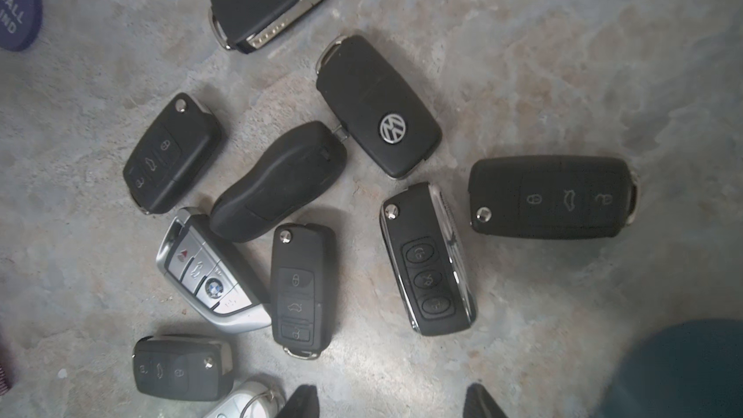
Along whichever side is longest, how long is the black key at (379, 110)? (in centimeters) Just the number.
7.2
More than 9 cm wide: is that true of the black key at (379, 110)? (Y/N)
N.
